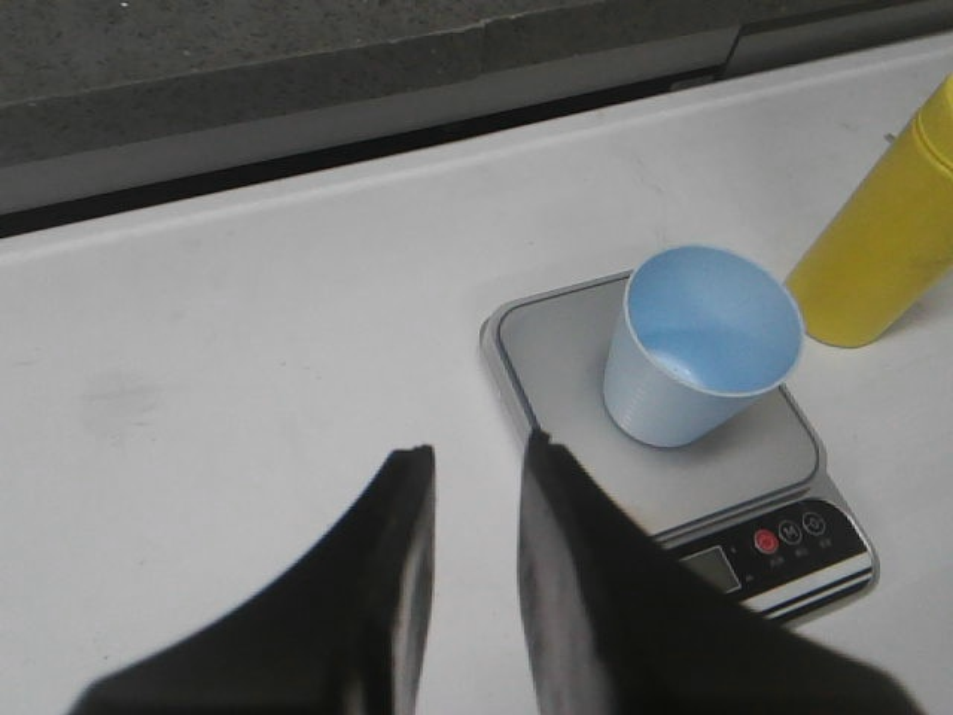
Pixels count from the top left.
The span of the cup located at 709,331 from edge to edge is 9.4 cm.
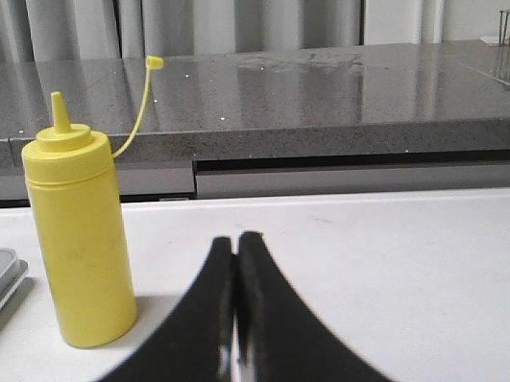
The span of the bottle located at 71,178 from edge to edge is 6.0 cm.
